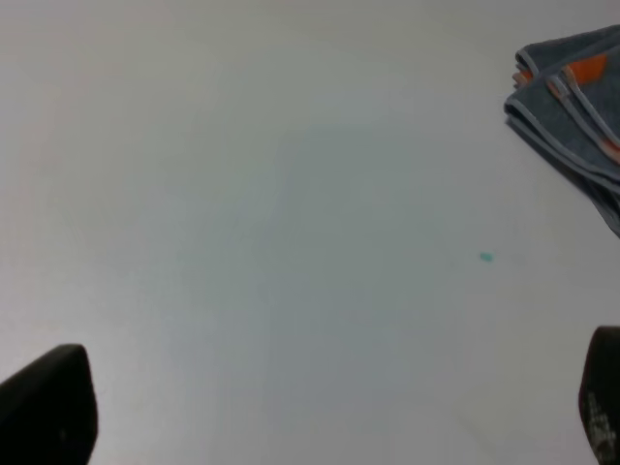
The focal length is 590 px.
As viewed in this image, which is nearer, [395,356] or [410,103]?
[395,356]

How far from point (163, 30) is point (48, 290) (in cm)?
22.5

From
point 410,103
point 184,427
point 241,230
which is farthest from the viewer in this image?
point 410,103

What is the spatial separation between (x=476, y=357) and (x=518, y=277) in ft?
0.212

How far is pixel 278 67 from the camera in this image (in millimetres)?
454

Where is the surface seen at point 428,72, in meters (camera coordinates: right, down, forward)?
(0.094, -0.123, 0.463)

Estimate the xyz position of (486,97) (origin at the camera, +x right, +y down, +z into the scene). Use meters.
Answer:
(0.137, -0.101, 0.455)

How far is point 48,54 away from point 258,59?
0.154 meters

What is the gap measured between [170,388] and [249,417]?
46 millimetres

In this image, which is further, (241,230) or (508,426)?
(241,230)

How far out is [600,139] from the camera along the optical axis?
41.2cm

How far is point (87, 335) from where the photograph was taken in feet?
1.115

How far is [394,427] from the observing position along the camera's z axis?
330mm

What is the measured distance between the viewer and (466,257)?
1.269 feet

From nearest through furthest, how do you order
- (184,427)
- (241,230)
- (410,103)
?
(184,427)
(241,230)
(410,103)

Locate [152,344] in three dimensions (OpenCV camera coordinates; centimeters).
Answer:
(-9.0, 6.6, 34.0)

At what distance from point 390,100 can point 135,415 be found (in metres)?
0.281

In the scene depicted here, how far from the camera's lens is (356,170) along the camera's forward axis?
0.414 meters

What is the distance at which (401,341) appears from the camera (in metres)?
0.355

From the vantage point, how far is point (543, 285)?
38.3cm

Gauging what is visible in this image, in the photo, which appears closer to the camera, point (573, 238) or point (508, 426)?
point (508, 426)

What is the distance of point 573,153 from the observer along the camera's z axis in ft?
1.351

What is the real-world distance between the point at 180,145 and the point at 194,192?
0.040m
